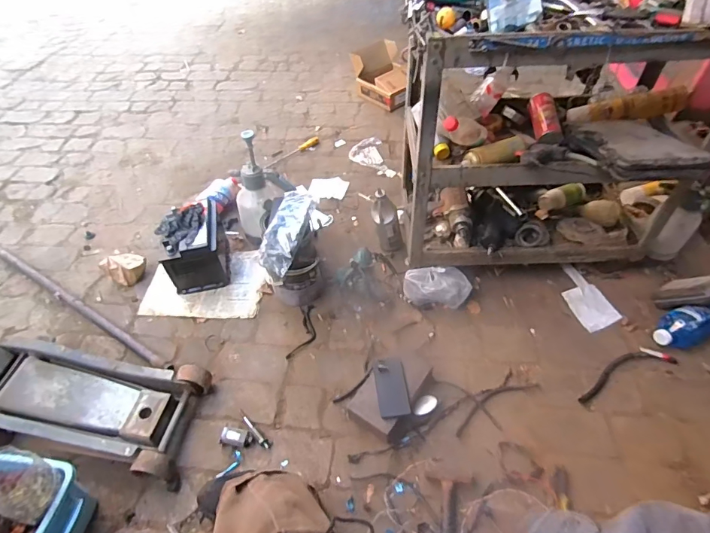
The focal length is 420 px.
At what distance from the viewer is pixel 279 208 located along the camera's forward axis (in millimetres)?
1269

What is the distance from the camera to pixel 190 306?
131.3cm

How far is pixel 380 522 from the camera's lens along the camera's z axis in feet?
2.896

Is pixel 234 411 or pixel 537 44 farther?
pixel 234 411

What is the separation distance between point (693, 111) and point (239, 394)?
1.832m

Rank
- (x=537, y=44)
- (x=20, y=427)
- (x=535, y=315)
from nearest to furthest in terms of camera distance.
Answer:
1. (x=537, y=44)
2. (x=20, y=427)
3. (x=535, y=315)

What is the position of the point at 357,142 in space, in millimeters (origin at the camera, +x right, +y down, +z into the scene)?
(11, -534, 1821)

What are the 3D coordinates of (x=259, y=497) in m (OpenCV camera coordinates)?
(-0.165, 0.396, 0.725)

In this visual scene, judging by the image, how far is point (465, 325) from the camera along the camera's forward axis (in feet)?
4.054

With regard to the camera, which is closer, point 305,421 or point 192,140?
point 305,421

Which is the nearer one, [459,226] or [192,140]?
[459,226]

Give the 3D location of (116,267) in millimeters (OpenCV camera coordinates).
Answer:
(-764, 4, 1350)

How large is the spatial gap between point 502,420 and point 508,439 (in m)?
0.045

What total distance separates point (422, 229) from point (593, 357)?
0.602 m

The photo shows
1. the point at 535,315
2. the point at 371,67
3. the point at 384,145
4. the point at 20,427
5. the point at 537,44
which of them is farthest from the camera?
the point at 371,67

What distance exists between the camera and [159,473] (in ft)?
2.976

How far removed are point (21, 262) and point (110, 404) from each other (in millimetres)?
788

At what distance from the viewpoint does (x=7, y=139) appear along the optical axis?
80.82 inches

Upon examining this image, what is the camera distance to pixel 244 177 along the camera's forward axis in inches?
53.79

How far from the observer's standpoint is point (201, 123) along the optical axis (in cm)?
201.4

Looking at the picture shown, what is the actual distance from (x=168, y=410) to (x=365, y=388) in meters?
0.486

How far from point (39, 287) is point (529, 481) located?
5.038 ft

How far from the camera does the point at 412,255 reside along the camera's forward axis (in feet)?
4.094
